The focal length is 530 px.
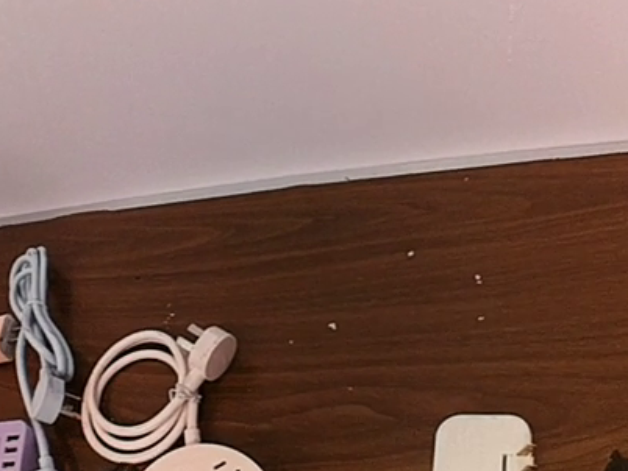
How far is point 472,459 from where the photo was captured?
271mm

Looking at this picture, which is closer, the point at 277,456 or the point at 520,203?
the point at 277,456

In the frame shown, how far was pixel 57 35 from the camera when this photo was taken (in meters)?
0.434

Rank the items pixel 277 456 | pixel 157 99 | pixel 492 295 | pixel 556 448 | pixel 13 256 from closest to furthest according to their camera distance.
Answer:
pixel 556 448 → pixel 277 456 → pixel 492 295 → pixel 157 99 → pixel 13 256

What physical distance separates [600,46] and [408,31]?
0.172 metres

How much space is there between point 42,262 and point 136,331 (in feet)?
0.441

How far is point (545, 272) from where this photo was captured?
0.366 meters

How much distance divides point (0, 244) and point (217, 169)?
0.292m

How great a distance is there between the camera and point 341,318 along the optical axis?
38.3 centimetres

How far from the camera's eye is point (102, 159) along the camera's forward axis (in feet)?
1.749

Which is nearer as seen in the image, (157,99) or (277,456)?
(277,456)

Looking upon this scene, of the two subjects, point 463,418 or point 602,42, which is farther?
point 602,42

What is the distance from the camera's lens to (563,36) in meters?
0.394

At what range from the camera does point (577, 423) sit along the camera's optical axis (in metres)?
0.282

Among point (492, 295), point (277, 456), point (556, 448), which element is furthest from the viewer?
point (492, 295)

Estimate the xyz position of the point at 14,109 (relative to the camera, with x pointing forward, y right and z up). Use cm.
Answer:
(49.6, -32.3, 13.0)

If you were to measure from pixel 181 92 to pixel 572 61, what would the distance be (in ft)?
1.167

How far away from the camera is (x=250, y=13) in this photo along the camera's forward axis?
1.350ft

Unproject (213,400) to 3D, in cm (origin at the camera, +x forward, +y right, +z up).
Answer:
(35.9, -7.2, -11.6)

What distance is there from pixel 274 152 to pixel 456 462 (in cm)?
33.8

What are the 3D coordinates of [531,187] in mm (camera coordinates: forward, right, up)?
(429, 187, 41)

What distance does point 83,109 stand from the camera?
49.2 centimetres

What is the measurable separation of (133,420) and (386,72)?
348mm
